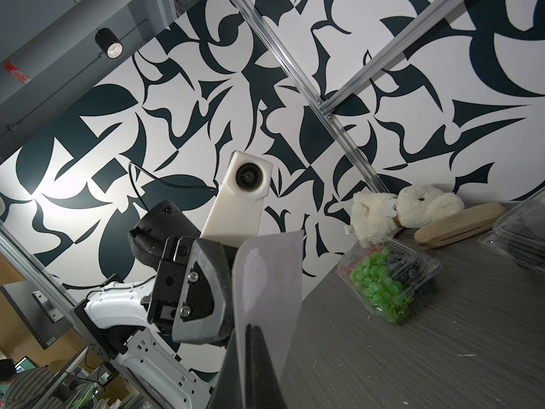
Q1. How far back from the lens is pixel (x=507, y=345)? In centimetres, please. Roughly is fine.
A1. 36 cm

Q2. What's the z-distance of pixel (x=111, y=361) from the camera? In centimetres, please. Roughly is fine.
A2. 41 cm

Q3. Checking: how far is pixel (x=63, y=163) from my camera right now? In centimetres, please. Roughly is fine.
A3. 63 cm

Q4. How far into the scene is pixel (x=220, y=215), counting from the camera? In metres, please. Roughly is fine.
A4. 0.17 m

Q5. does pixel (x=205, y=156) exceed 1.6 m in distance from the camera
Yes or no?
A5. no

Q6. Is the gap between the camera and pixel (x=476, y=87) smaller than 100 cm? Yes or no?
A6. yes

